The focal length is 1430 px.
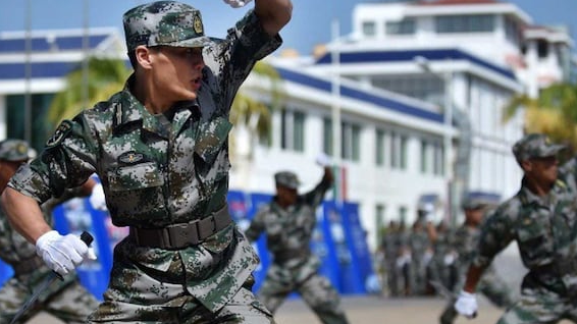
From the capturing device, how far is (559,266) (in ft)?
31.7

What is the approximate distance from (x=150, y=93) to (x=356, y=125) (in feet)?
179

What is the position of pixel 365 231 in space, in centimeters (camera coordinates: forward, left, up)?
(3958, -213, -194)

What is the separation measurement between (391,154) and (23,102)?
22.3 m

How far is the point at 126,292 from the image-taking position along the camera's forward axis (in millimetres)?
5779

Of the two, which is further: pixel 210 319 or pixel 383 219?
pixel 383 219

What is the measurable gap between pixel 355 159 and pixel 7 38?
50.0 feet

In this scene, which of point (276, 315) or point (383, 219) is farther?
point (383, 219)

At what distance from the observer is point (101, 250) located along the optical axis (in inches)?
1020

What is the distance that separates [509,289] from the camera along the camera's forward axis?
61.6 feet

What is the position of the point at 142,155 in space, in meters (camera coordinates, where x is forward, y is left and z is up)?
(5.69, 0.58, 0.03)

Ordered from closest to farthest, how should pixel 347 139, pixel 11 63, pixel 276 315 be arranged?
pixel 276 315
pixel 11 63
pixel 347 139

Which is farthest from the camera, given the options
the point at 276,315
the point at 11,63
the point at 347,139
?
the point at 347,139

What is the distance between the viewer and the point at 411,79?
77942 millimetres

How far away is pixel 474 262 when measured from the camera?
9854 millimetres

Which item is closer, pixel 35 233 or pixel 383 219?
pixel 35 233

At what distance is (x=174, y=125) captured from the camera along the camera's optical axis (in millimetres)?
5746

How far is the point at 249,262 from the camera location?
19.7 feet

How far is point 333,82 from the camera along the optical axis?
56.2 meters

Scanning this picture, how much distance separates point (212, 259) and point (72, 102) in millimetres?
35239

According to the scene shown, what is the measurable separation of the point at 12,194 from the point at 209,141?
2.66 ft

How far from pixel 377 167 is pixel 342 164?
16.4 ft

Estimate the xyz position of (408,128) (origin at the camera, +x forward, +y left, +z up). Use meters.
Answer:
(65.93, -5.53, 1.53)
